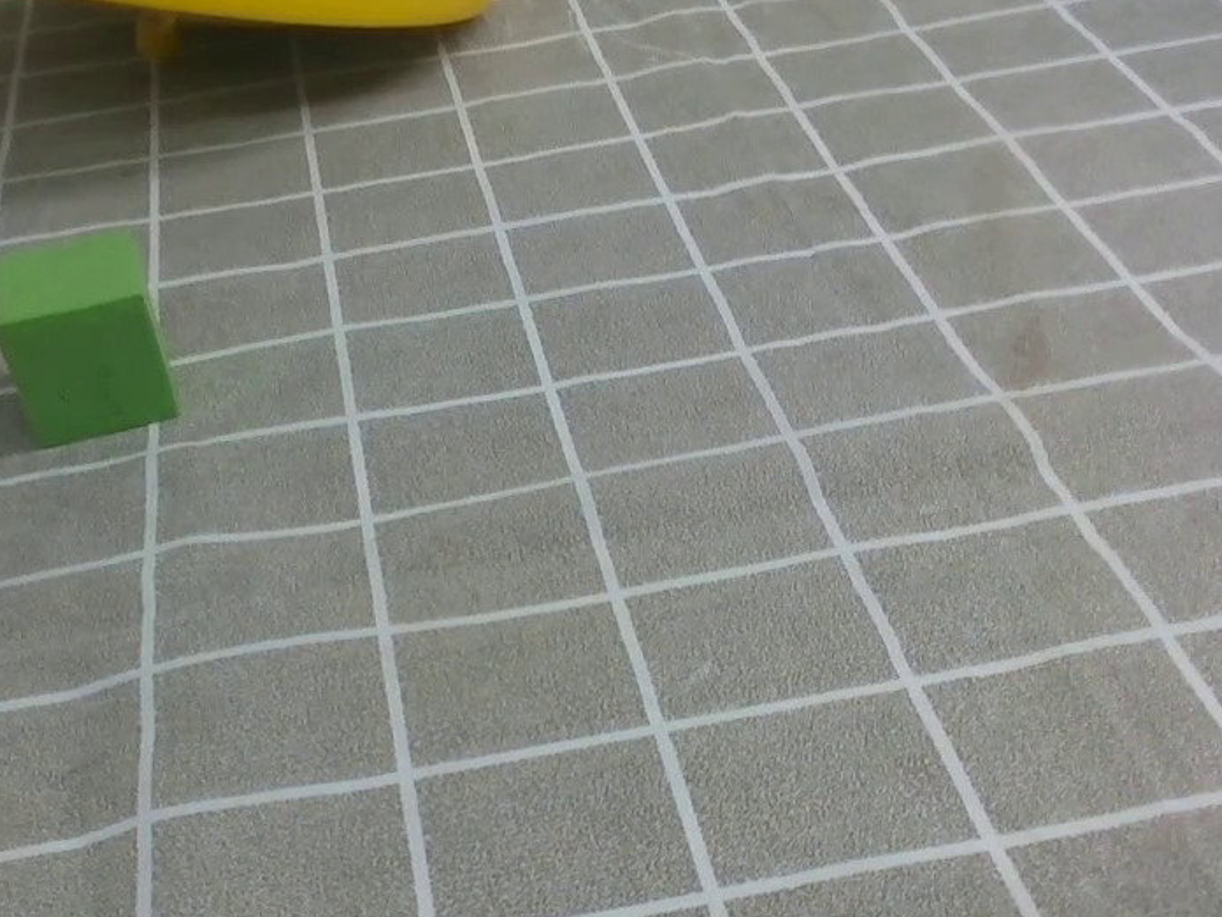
The physical width of the green cube @ (71, 313) comes out to 36 millimetres.
